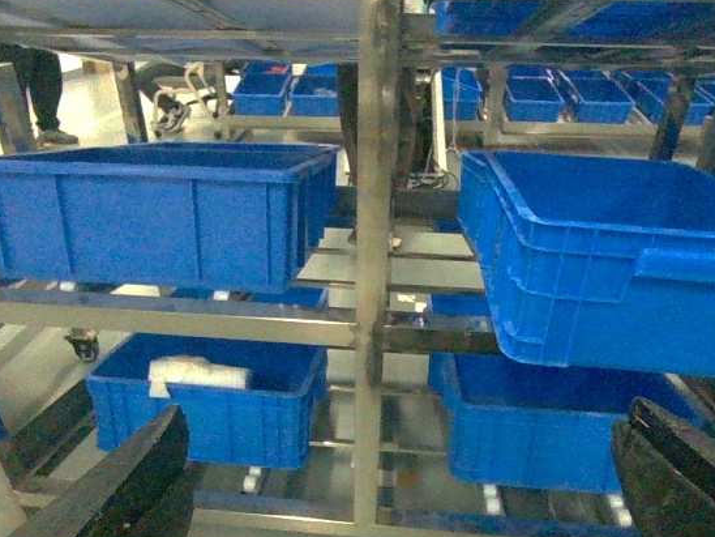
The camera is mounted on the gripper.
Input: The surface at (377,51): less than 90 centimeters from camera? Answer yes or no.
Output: Yes.
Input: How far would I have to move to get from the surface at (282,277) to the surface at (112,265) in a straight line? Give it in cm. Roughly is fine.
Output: The distance is about 24 centimeters.
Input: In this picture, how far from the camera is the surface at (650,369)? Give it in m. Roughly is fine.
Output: It's 0.56 meters away.
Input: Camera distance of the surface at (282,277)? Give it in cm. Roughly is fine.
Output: The surface at (282,277) sits about 74 centimeters away.
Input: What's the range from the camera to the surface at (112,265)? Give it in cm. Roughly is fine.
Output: About 76 centimeters from the camera.
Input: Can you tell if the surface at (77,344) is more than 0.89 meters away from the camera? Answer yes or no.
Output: Yes.
